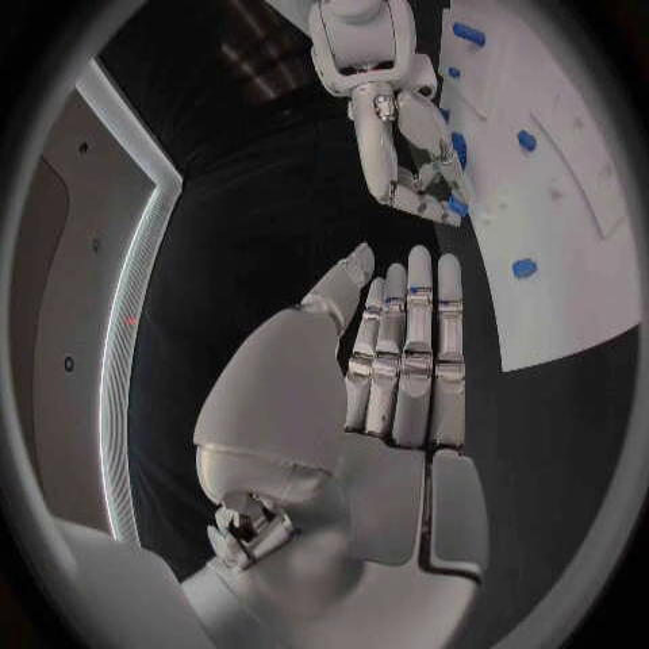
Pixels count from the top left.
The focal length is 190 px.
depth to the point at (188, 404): 0.63m
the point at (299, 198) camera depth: 0.77m
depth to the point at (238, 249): 0.77m
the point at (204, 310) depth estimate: 0.73m
